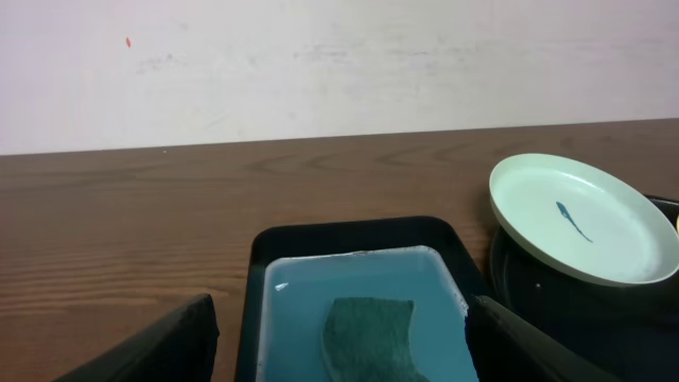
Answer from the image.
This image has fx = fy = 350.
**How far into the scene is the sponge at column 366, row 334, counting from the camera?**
245 mm

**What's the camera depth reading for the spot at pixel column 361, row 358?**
230 mm

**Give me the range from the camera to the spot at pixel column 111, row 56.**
509 mm

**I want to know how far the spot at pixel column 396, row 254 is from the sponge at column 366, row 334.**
116 mm

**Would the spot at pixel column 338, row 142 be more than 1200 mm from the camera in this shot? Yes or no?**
no

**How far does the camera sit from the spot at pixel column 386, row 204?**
438 mm

